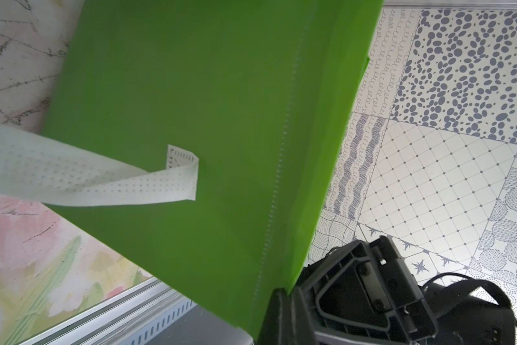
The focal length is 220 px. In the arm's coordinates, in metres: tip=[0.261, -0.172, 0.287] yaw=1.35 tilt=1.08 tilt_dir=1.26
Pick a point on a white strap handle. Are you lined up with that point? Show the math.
White strap handle: pixel (98, 177)
Spot straight below the gripper: (30, 160)
Error right in the image ≈ -0.015 m (measured parallel to the ground, though from here the point appears right of the landing spot)
Error up in the image ≈ 0.044 m (measured parallel to the ground, though from here the point appears below the landing spot)
Image right, in the arm's axes = (cos(yaw), sin(yaw)) = (cos(1.35), sin(1.35)) = (0.219, 0.976)
Image up, in the arm's axes = (-sin(yaw), cos(yaw)) = (-0.976, 0.219)
Move = error right × image right + error up × image up = -0.015 × (0.219, 0.976) + 0.044 × (-0.976, 0.219) = (-0.046, -0.005) m
Goal = tip + move = (0.261, -0.172) + (-0.046, -0.005) = (0.215, -0.177) m
Length of the move = √((-0.046)² + (-0.005)²) = 0.046 m
Lined up (within 0.02 m)? 0.046 ≥ 0.02, so no
